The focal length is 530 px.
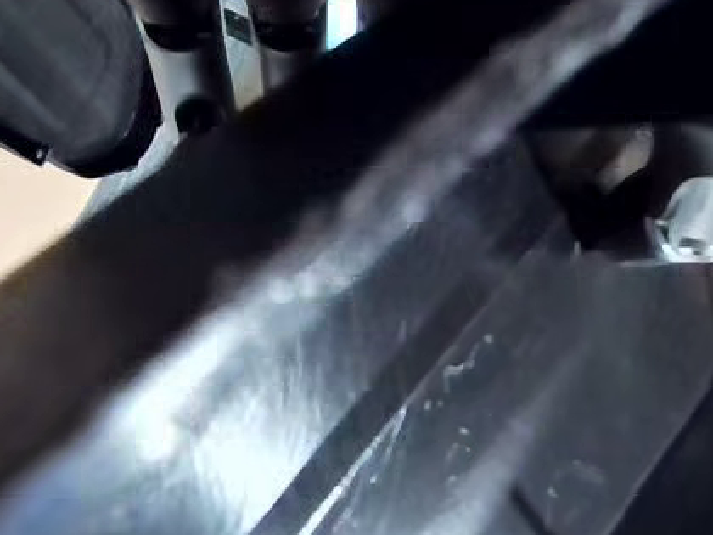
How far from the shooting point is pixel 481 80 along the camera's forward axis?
0.056 meters

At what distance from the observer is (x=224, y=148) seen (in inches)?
2.55

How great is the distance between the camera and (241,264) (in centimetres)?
5.2

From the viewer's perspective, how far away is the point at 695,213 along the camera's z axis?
0.278 ft

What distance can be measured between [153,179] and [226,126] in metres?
0.012

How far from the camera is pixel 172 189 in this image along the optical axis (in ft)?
0.196

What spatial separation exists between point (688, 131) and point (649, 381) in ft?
0.386

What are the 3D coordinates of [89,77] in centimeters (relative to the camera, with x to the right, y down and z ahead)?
(-18.7, -13.3, 36.2)

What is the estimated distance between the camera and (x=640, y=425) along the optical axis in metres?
0.169

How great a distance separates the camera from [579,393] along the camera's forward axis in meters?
0.151

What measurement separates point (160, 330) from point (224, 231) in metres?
0.012

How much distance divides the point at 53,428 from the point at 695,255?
0.321 ft

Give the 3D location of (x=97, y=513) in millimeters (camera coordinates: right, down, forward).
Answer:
(-32, 31, 63)

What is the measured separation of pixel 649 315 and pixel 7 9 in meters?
0.342

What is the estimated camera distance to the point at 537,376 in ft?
0.454

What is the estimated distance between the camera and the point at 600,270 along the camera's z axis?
14.2cm

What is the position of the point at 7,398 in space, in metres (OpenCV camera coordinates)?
(-0.030, 0.011, 0.044)

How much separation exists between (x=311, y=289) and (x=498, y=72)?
0.029 m
